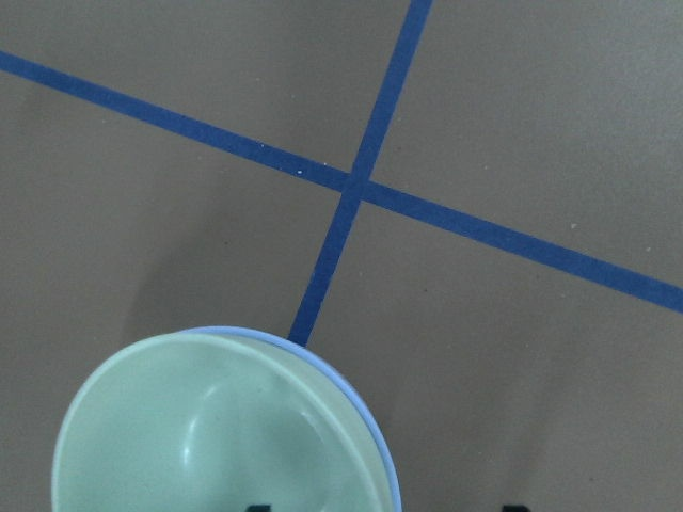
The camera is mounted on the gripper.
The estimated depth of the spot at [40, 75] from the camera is 0.270 meters.
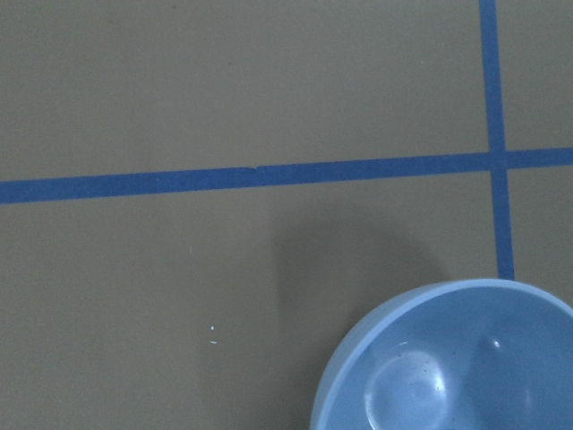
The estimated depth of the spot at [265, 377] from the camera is 0.203 meters.
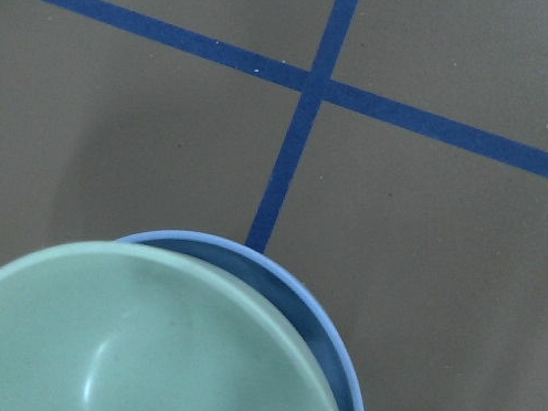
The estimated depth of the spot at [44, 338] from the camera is 0.198 meters.
